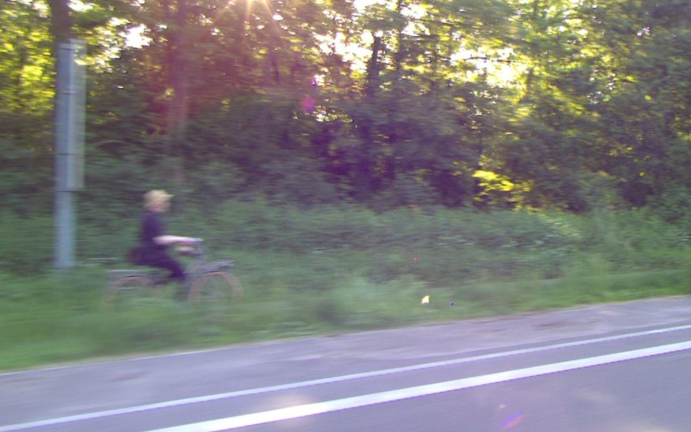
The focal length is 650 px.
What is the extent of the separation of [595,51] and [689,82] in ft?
21.0

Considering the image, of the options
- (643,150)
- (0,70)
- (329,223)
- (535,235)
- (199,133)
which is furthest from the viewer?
(0,70)

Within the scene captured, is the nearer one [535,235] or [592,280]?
[592,280]

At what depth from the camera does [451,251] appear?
47.2 ft

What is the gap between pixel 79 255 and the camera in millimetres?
12667

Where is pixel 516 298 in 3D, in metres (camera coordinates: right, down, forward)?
(2.64, 1.21, 9.89)

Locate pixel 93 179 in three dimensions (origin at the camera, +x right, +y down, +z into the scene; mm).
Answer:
(-5591, -788, 14705)

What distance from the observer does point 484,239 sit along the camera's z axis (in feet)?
52.7

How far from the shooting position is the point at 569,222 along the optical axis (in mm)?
17307

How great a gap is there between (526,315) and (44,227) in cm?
894

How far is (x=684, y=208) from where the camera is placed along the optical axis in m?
20.0

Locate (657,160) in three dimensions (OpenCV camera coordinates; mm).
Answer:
(10507, -1807, 21159)

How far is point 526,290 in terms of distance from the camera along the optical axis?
1025 cm

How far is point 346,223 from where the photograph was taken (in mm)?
14259

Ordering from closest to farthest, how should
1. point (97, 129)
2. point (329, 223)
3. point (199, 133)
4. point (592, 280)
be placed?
point (592, 280) → point (329, 223) → point (97, 129) → point (199, 133)

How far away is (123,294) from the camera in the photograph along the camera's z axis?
895cm

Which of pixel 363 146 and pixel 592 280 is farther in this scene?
pixel 363 146

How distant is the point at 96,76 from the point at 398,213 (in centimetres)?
865

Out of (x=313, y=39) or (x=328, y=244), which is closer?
(x=328, y=244)

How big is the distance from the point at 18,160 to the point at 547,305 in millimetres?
13427

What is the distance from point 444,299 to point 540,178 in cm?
1196

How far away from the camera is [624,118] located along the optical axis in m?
20.3

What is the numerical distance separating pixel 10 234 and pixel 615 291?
1054cm
